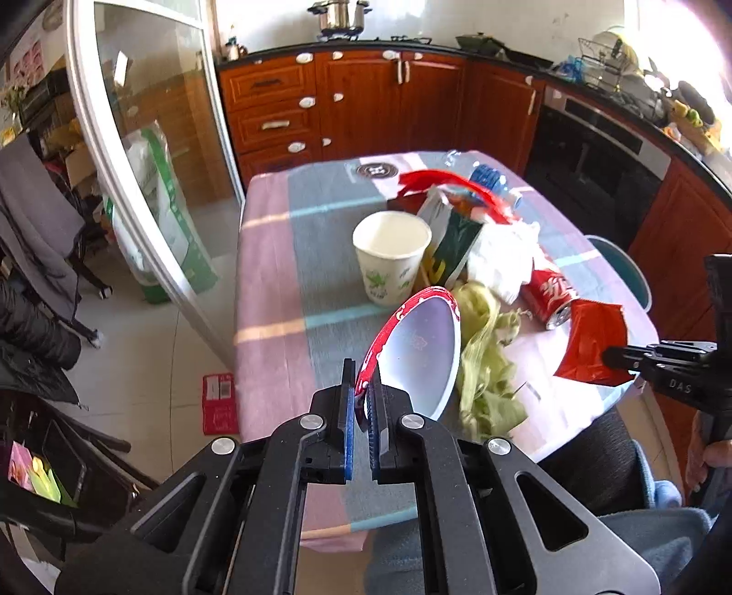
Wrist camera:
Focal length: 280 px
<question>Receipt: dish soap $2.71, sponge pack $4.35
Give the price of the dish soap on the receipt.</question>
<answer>The dish soap costs $2.71.</answer>
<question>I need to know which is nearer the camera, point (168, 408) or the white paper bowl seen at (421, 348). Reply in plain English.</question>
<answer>Weighing point (168, 408) against the white paper bowl seen at (421, 348) for camera distance, the nearer is the white paper bowl seen at (421, 348).</answer>
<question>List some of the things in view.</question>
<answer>Paper cup, bowl, soda can, plastic bottle, wilted leaves, table, cabinets, pot</answer>
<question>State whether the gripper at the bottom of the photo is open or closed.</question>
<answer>The gripper is mostly closed, pinching the rim of a bowl.</answer>
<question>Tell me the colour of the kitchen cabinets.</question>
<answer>The kitchen cabinets are reddish brown.</answer>
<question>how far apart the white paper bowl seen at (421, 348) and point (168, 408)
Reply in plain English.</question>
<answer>The white paper bowl seen at (421, 348) and point (168, 408) sit about 89.0 cm from each other.</answer>
